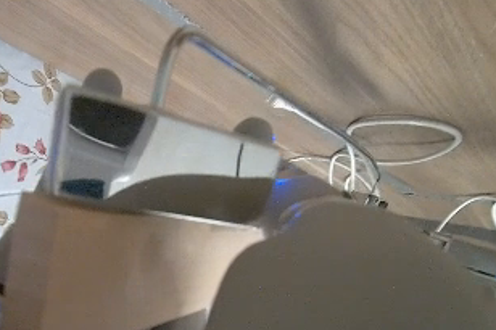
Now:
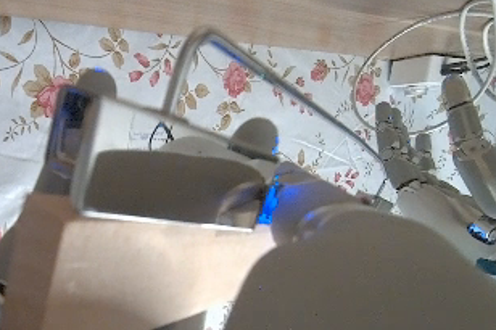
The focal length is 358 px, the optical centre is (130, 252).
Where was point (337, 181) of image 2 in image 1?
hidden
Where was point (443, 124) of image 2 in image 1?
hidden
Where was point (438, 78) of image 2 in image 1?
hidden
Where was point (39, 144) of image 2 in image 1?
out of view
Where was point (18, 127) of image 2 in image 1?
out of view
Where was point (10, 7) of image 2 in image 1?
out of view
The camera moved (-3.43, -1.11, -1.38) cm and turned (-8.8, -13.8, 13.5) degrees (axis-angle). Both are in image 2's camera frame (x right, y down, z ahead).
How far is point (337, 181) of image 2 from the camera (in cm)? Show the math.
In image 1: hidden, so can't triangulate
Estimated depth ~ 71.2 cm
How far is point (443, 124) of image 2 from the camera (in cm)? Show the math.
In image 1: hidden, so can't triangulate
Estimated depth ~ 80.9 cm
